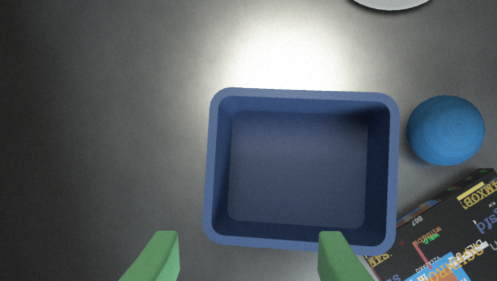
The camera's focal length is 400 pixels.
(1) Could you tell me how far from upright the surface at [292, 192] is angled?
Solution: 90°
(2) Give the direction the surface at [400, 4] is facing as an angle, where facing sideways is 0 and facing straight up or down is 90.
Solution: 71°
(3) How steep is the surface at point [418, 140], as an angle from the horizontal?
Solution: 64°
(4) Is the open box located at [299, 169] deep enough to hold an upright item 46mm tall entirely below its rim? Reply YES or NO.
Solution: YES
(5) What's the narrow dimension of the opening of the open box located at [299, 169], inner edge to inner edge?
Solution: 116mm
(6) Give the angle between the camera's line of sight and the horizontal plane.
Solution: 83°
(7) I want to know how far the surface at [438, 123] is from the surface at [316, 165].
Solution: 122mm
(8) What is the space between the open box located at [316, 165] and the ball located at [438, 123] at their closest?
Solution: 24mm
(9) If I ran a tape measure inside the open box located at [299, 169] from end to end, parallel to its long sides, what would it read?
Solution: 140mm
